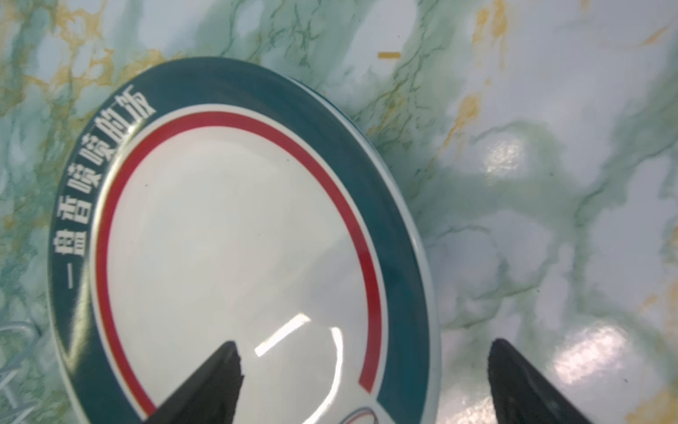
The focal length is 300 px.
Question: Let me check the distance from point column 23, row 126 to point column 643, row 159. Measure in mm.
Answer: Approximately 334mm

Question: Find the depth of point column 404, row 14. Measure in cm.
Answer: Approximately 11.2cm

